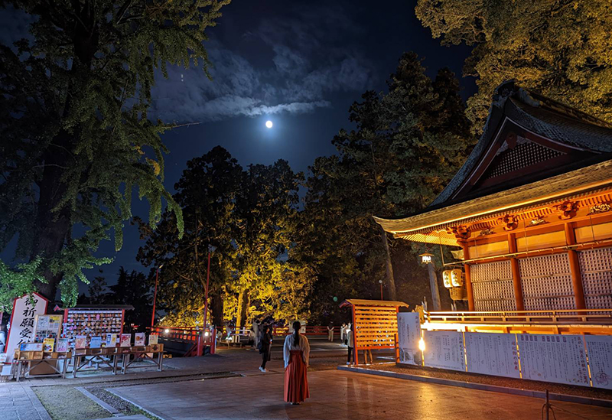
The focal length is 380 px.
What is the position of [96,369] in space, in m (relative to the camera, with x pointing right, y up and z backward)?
(-7.60, -5.80, -13.94)

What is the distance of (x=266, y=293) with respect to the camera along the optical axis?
94.8 ft

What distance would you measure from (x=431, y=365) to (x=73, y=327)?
12.6 metres

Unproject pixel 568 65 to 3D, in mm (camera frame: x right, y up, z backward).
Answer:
(10721, 5899, -15664)

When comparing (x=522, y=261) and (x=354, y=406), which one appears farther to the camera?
(x=522, y=261)

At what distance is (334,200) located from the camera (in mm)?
32656

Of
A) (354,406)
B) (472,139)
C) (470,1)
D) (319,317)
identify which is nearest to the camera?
(354,406)

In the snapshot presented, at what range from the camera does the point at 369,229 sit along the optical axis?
109 ft

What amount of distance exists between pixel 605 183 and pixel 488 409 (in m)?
6.40

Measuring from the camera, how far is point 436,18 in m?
19.3

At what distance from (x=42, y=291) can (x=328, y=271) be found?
2551cm

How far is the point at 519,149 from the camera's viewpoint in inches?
530

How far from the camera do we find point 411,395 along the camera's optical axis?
8734 millimetres

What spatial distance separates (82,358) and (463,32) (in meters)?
24.2

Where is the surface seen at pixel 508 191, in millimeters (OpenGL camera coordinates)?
(6003, 545, -11391)

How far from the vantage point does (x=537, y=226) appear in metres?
13.2

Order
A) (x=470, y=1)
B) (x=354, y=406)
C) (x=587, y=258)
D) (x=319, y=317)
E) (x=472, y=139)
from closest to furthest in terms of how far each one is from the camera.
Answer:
1. (x=354, y=406)
2. (x=587, y=258)
3. (x=470, y=1)
4. (x=472, y=139)
5. (x=319, y=317)

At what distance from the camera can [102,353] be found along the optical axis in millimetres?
12539

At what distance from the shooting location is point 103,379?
1191cm

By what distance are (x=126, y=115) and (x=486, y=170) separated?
12.4 meters

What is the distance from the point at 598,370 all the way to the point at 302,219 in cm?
2439

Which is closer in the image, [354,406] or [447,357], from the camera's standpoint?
[354,406]

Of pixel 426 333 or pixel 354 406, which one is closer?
pixel 354 406
